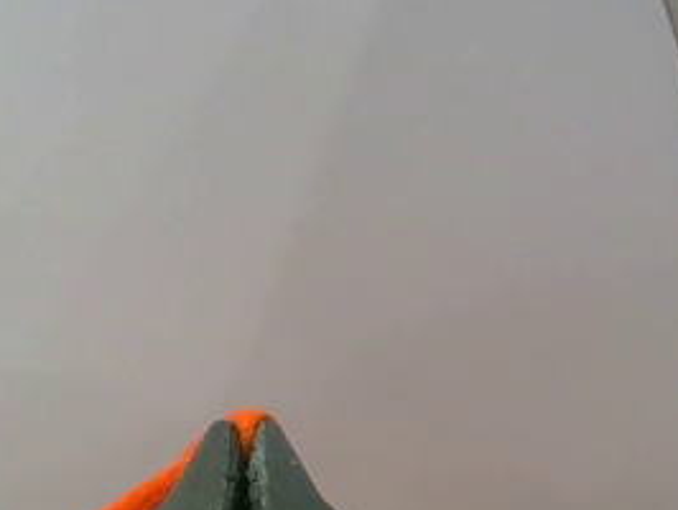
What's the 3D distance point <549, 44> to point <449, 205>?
149 millimetres
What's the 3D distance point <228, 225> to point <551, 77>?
292 millimetres
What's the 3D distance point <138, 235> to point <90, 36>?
172 millimetres
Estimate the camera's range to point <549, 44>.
813 millimetres
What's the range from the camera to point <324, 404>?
891 millimetres
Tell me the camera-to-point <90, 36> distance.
816 millimetres
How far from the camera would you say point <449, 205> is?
846 millimetres
